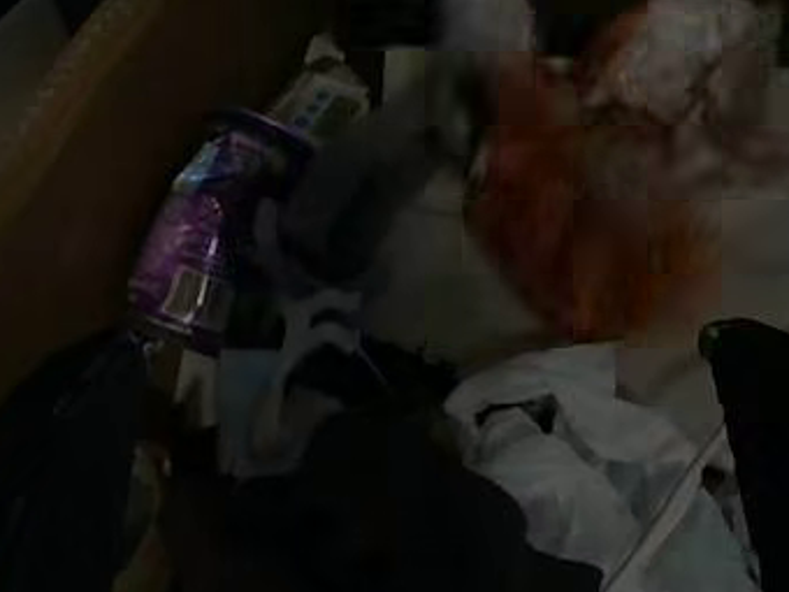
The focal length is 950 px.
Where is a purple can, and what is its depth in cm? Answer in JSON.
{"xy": [193, 265], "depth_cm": 38.2}
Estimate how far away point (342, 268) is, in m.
0.402
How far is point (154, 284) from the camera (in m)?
0.380
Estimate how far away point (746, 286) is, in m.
0.368
